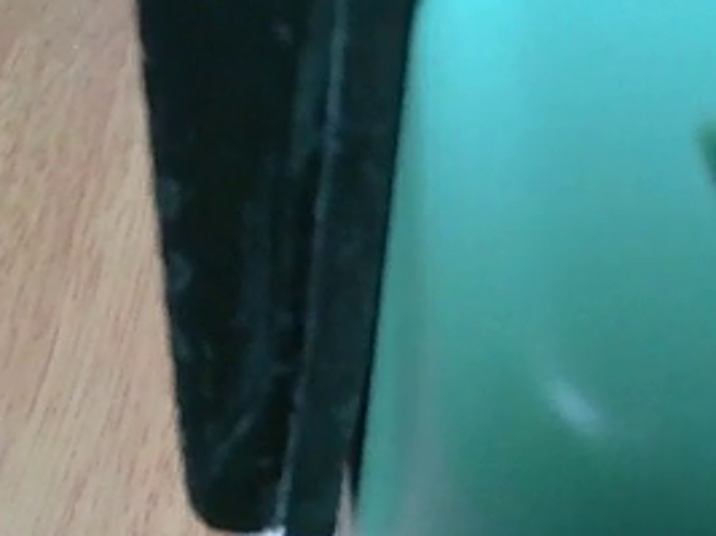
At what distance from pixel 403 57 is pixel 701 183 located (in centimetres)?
1.3

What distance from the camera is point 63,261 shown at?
179 mm

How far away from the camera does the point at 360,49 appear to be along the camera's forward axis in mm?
34

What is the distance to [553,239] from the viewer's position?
23mm

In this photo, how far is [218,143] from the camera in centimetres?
3.6

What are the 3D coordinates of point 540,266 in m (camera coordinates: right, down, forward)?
(0.004, 0.000, 0.023)

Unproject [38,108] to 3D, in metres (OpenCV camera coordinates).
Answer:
(-0.059, -0.029, 0.206)

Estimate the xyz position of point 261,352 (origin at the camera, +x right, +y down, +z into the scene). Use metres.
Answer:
(-0.003, 0.003, 0.039)

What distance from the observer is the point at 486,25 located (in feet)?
0.104

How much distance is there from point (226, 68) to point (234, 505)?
1.7 cm

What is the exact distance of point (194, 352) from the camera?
3.9 centimetres

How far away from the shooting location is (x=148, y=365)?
0.165 metres

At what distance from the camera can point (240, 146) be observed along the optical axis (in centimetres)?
3.6

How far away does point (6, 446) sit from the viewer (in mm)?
155
